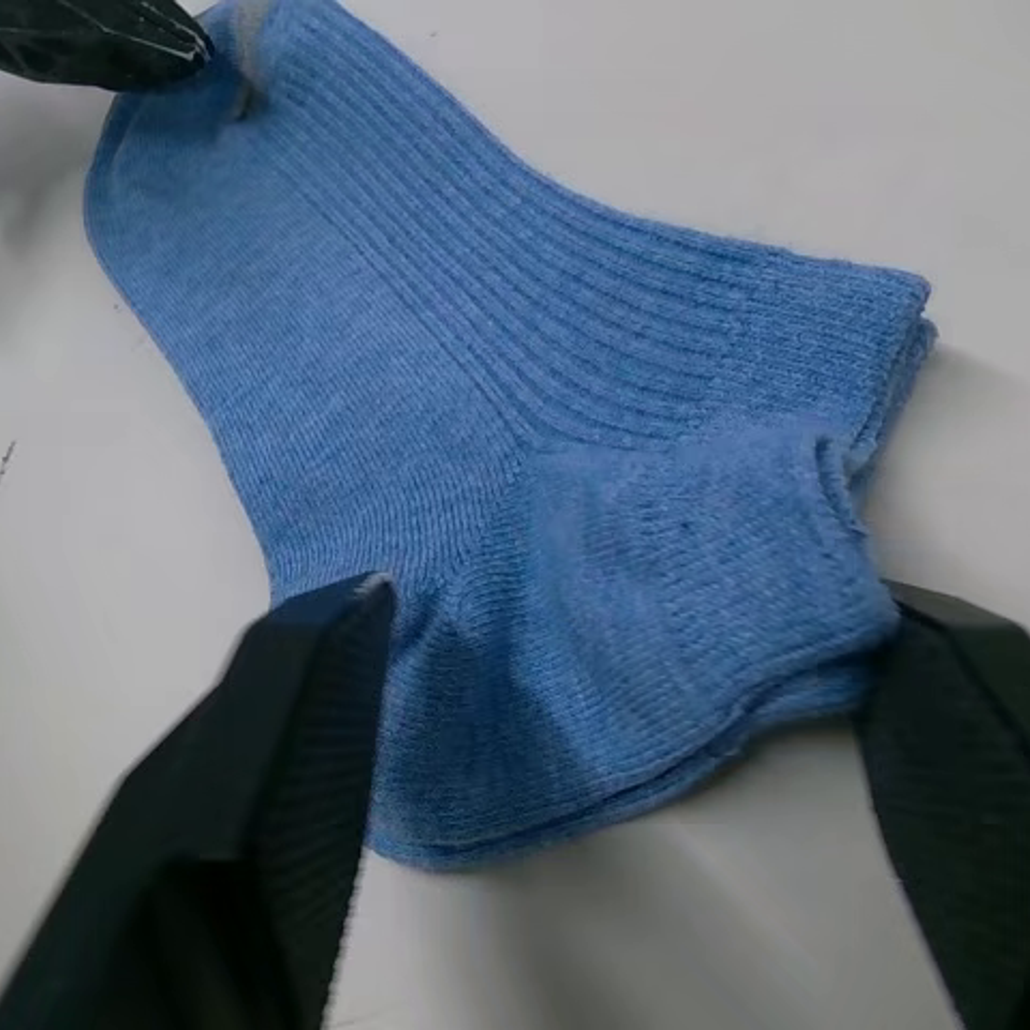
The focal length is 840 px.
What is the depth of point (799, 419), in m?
0.10
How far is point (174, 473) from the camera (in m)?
0.15
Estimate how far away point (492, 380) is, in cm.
13.6
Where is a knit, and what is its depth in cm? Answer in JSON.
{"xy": [593, 423], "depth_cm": 12.2}
